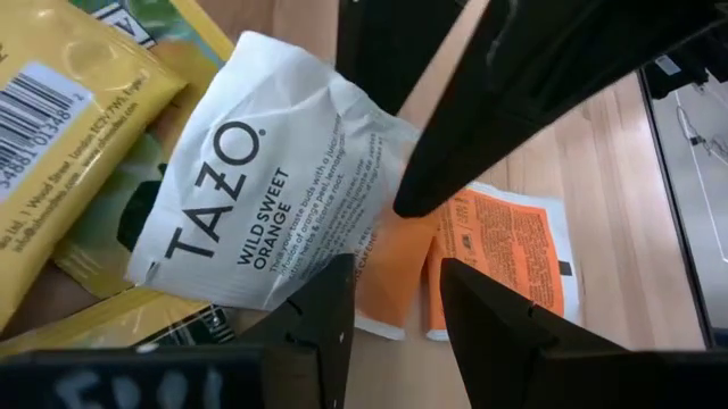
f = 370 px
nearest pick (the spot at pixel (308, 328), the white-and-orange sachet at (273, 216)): the spot at pixel (308, 328)
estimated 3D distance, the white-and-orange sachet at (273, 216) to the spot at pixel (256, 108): 0.025 meters
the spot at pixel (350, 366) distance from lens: 0.106 meters
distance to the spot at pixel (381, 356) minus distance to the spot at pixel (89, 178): 0.036 meters
